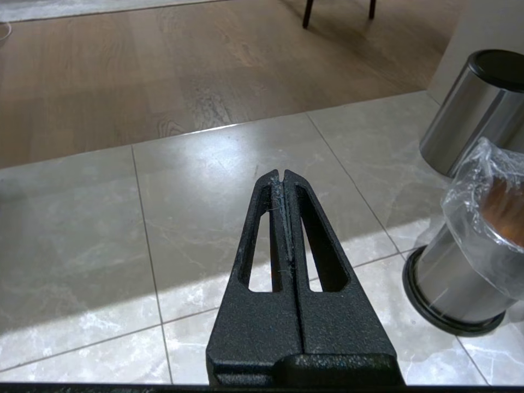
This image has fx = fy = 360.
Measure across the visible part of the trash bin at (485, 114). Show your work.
True size ≈ 20.5 cm
Endpoints: (451, 88), (512, 135)
Size in pixels = √((512 − 451)² + (135 − 88)²) = 77 px
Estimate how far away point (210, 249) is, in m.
0.909
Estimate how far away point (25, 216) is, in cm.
96.1
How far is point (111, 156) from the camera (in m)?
1.120
